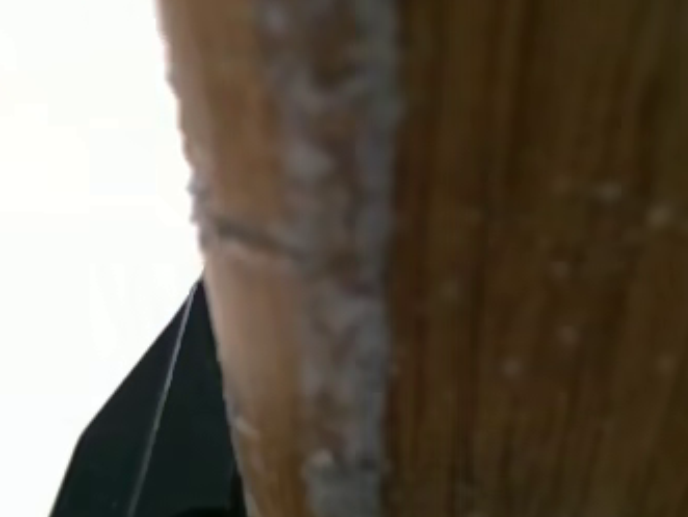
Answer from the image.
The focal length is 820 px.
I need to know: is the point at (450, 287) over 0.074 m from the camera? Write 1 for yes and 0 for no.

0

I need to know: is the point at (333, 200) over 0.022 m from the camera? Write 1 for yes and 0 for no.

1

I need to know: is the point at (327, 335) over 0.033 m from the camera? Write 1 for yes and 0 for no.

1

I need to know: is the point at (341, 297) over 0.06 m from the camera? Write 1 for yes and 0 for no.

0

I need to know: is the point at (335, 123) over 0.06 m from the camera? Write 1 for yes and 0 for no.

0

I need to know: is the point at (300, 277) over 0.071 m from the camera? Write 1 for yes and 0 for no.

0

